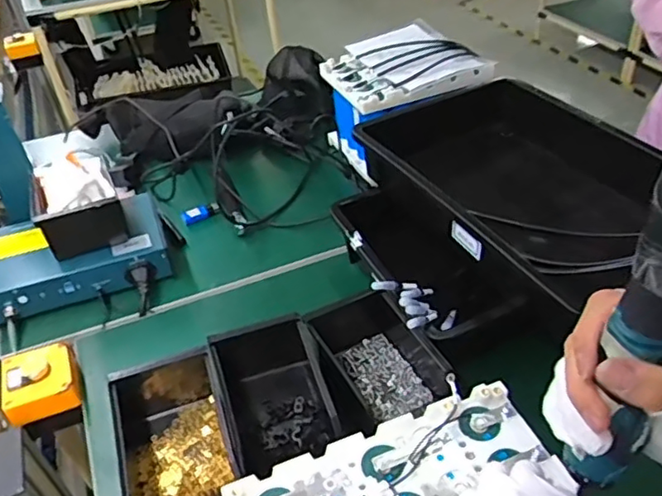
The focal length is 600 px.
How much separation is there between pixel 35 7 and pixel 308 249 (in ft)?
5.083

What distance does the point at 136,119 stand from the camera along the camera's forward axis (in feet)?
3.643

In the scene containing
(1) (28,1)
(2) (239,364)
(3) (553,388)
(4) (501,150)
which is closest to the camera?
(3) (553,388)

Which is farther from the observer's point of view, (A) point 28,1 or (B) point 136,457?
(A) point 28,1

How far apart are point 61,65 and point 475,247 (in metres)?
1.987

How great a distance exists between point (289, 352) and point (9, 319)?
36.7 centimetres

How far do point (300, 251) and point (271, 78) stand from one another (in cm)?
45.8

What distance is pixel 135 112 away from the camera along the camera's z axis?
1108mm

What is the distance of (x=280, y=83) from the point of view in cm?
116.1

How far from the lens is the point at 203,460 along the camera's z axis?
0.621 meters

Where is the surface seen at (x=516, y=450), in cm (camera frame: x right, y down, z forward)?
(14.4, 15.7, 45.5)

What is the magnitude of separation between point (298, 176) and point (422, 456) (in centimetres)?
73.3

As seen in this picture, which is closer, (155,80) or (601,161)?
(601,161)

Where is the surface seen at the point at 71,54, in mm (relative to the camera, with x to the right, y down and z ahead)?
(-924, -690, 2197)

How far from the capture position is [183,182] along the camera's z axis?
103.5cm

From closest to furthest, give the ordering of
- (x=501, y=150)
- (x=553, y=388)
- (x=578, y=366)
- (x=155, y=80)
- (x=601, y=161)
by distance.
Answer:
(x=578, y=366) < (x=553, y=388) < (x=601, y=161) < (x=501, y=150) < (x=155, y=80)

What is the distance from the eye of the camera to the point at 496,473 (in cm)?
37.1

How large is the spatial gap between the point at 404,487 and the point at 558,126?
24.59 inches

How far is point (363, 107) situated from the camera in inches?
36.23

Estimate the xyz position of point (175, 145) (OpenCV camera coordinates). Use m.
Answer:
(-0.265, -0.176, 1.043)

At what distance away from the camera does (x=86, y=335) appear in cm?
78.9

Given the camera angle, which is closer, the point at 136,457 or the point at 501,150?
the point at 136,457

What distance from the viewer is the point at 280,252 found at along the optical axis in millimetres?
869
